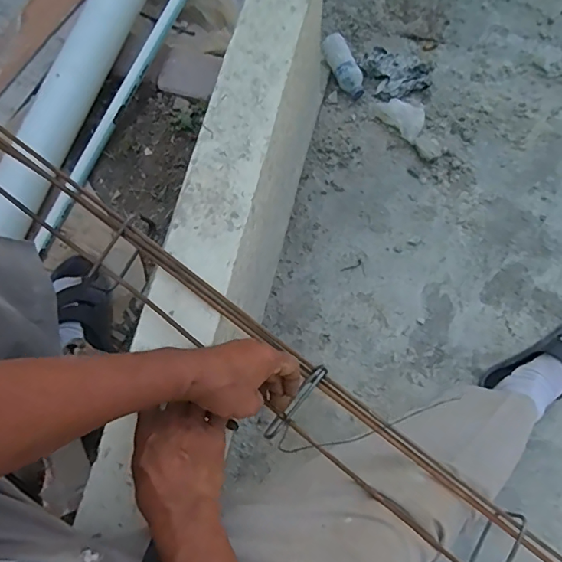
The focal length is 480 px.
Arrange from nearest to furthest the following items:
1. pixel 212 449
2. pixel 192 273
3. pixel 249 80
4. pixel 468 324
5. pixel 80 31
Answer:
pixel 212 449 < pixel 192 273 < pixel 249 80 < pixel 80 31 < pixel 468 324

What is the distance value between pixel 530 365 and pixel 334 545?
0.561 m

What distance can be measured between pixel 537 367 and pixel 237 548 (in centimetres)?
64.2

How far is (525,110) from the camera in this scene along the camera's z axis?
3.792ft

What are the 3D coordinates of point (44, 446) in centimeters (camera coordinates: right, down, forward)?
(-17.5, 12.2, 35.2)

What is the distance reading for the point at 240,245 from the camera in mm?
609

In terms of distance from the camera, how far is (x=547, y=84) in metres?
1.220

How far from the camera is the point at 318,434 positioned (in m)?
0.938

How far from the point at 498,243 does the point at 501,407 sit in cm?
40.4

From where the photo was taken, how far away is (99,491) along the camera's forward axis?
1.753 feet

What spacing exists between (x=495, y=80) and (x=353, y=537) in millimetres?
1157

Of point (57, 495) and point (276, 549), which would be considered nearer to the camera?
point (276, 549)

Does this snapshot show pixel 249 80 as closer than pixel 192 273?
No

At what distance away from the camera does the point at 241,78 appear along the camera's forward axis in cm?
65.6

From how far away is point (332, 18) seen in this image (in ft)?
4.049

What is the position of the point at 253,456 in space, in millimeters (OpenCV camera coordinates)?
(-54, 343, 929)

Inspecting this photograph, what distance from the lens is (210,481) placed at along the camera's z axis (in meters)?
0.451

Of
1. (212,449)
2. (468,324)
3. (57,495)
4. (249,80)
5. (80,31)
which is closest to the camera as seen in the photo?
(212,449)

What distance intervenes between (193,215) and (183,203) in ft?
0.070

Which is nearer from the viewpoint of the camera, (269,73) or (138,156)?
(269,73)

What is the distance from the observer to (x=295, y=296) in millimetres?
1017

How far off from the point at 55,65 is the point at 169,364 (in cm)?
69.2

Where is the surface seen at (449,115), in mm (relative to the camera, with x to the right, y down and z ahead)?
(399, -390, 1127)
